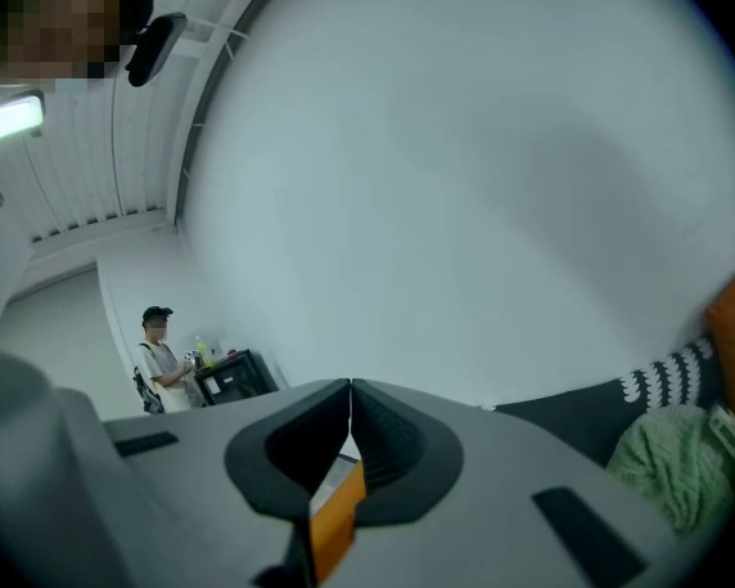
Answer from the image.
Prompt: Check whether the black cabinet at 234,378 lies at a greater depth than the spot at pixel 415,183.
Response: Yes.

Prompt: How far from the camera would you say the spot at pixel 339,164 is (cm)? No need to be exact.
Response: 50 centimeters.

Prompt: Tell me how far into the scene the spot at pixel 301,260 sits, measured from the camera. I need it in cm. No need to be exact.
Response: 71 centimeters.

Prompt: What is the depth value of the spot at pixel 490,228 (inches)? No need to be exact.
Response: 15 inches.

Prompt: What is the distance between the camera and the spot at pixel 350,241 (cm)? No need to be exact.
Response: 57 centimeters.

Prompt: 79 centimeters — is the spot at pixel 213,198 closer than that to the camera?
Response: No.

